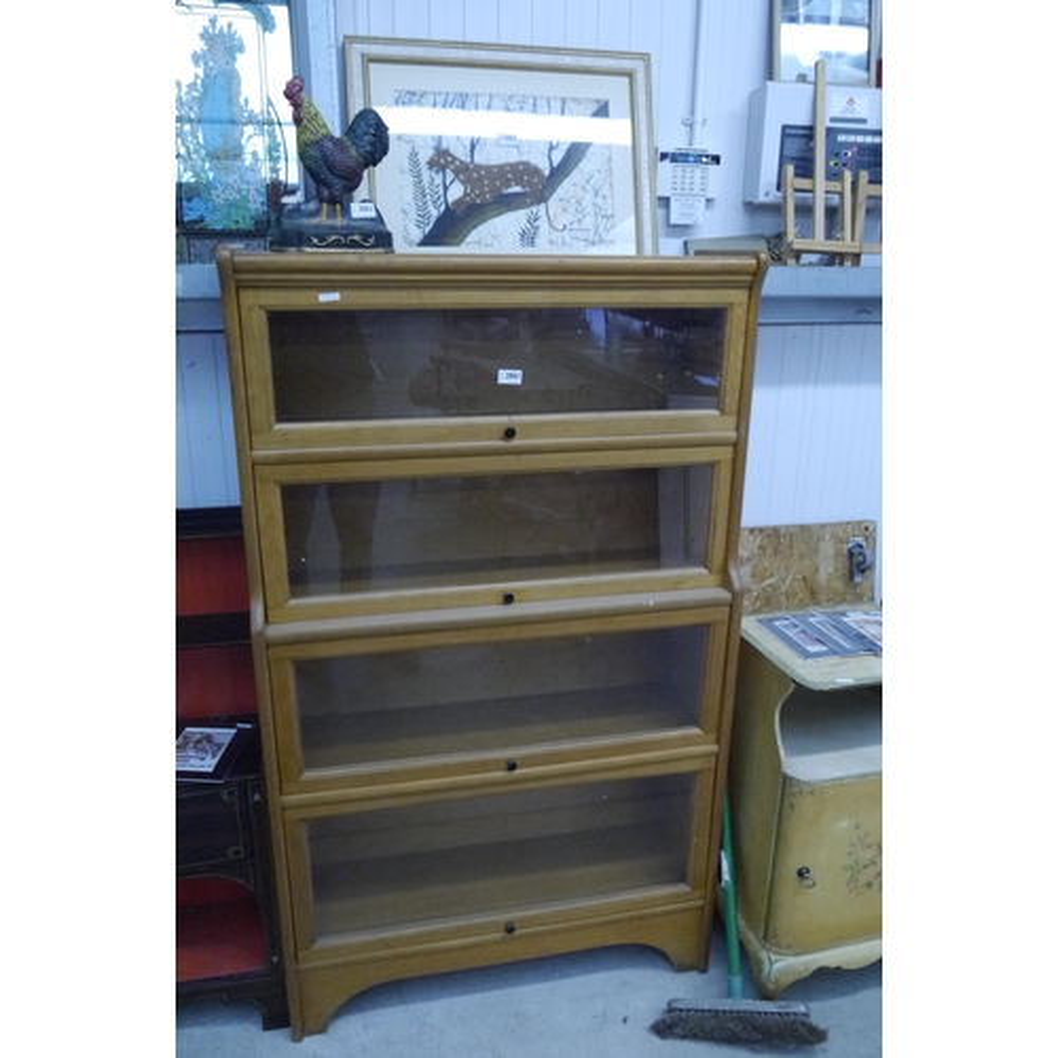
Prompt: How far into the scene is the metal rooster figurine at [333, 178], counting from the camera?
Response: 216.8 centimeters

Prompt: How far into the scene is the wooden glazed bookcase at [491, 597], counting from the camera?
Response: 230.0 centimeters

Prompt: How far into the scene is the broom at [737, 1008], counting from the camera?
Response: 241.8 centimeters

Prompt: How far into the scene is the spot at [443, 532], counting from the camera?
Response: 236.0 centimeters

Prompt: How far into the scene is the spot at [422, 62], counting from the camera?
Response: 241.1 centimeters

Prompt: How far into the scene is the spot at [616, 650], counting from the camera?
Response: 250.5 centimeters

